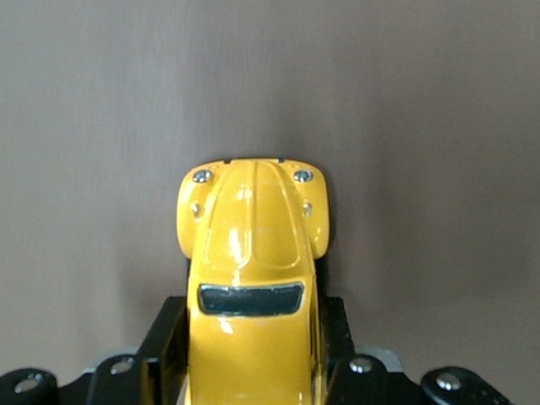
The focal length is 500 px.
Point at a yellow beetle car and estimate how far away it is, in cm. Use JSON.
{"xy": [252, 214], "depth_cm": 14.1}
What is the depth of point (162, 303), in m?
0.16
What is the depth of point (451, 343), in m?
0.16
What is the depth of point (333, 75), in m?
0.16
